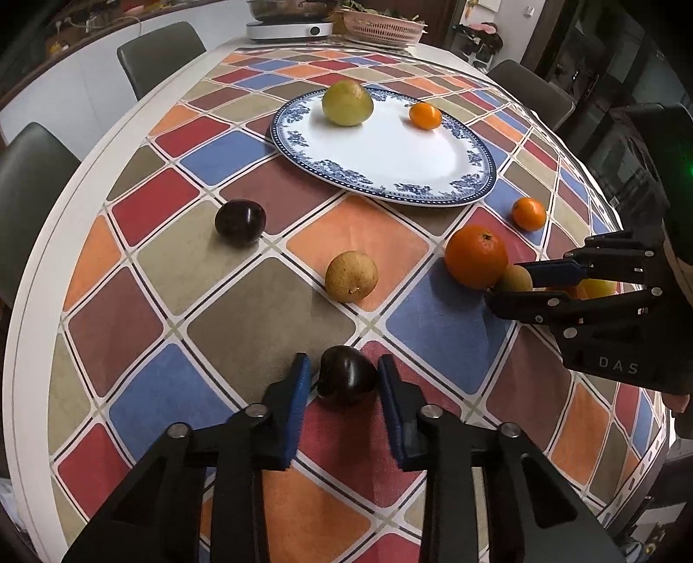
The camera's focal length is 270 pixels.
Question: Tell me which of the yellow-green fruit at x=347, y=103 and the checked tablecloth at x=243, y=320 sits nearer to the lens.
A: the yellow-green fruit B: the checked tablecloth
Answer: B

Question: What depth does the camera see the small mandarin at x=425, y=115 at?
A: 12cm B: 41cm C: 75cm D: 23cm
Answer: D

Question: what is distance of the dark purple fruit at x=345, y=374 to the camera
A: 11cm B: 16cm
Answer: A

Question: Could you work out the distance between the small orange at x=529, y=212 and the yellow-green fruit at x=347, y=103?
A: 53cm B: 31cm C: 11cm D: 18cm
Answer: D

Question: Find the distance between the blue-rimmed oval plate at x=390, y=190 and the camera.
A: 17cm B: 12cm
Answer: A

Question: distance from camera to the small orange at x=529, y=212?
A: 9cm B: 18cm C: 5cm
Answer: B

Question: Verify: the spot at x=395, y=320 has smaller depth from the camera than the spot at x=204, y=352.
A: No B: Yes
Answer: A

